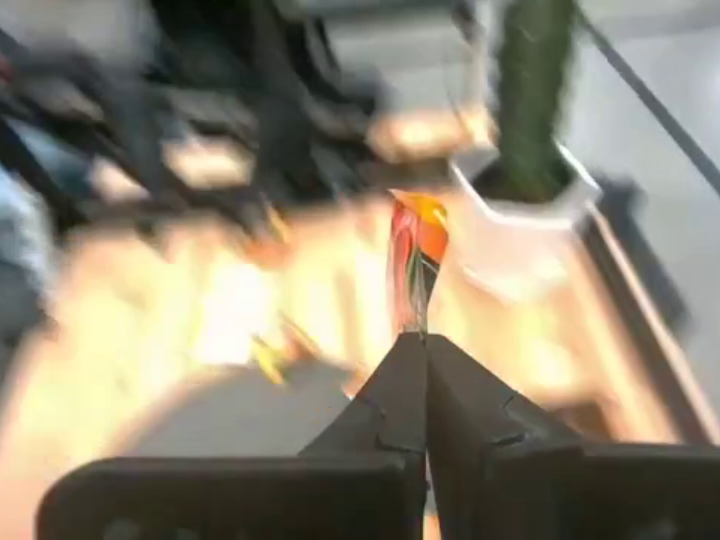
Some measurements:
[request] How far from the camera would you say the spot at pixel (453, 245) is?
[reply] 0.644m
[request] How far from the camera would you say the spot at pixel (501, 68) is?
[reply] 0.414m
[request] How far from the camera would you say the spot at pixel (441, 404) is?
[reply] 0.080m
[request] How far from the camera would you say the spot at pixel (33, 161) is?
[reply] 0.655m
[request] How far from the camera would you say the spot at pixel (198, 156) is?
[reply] 0.819m
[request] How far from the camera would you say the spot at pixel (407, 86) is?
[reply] 2.451m
